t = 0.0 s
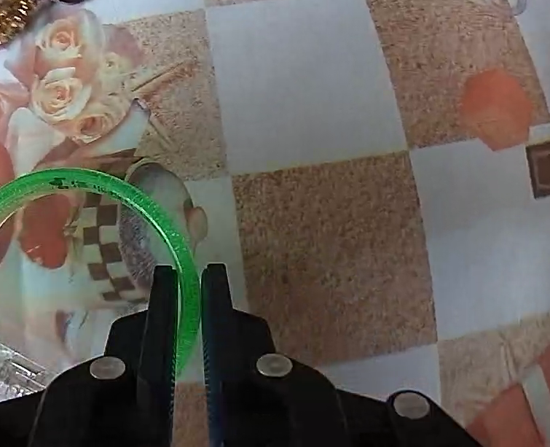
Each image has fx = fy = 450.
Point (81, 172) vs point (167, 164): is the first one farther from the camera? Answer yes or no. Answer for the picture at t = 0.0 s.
No

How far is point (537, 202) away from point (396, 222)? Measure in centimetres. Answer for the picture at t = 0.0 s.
My estimate is 5.9 cm.

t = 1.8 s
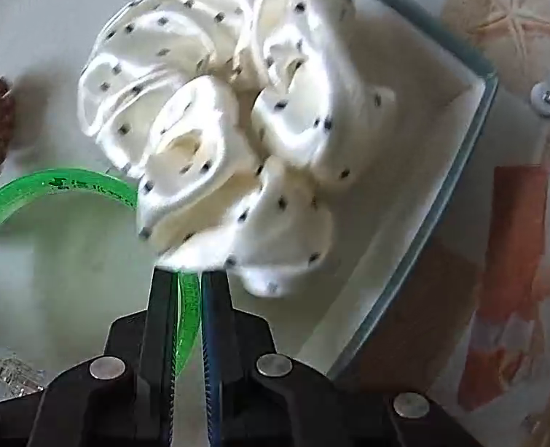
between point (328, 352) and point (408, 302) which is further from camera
Point (408, 302) is further.

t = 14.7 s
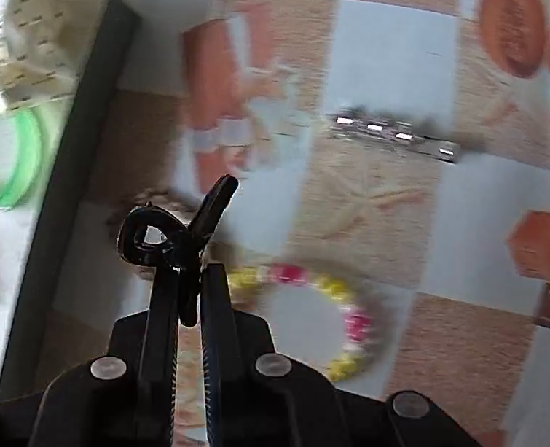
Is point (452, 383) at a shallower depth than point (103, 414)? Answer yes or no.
No

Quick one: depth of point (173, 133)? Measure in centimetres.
Around 22.4 cm.

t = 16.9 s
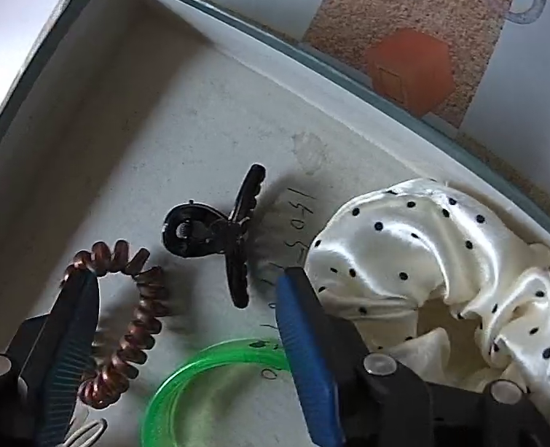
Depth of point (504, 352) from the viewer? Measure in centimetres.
About 9.8 cm from the camera.

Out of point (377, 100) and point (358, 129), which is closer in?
Point (377, 100) is closer.

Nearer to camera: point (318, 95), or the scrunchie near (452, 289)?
the scrunchie near (452, 289)

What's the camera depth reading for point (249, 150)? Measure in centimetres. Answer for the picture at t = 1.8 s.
Roughly 9.4 cm from the viewpoint.

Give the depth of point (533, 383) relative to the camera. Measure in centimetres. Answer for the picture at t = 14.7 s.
It's 18.1 cm away.

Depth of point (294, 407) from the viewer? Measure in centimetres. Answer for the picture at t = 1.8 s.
Point (294, 407) sits about 7.1 cm away.

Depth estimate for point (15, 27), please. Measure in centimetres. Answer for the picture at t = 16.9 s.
It's roughly 86.8 cm from the lens.

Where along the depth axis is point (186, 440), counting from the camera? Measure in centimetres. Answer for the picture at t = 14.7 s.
I'd estimate 21.4 cm.

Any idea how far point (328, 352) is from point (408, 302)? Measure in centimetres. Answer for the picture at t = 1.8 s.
Close to 4.2 cm.

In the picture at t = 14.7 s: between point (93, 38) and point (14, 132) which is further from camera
Point (14, 132) is the farther one.

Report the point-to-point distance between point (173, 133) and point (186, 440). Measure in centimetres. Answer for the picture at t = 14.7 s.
Straight line: 16.2 cm.

